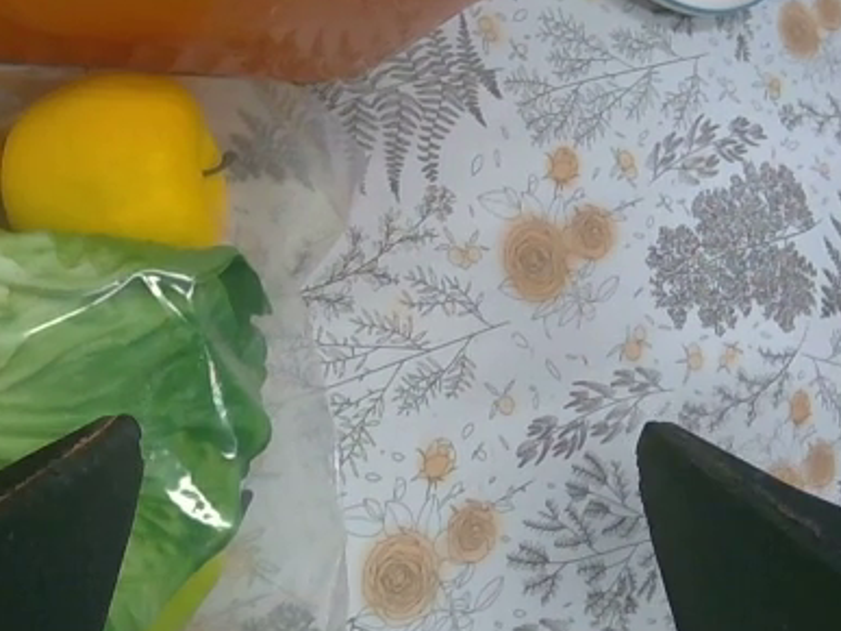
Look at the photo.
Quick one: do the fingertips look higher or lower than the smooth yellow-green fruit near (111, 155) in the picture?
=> Lower.
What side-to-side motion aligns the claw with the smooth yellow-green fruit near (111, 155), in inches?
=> 3.5 in left.
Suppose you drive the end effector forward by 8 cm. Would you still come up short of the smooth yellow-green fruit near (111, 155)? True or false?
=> True.
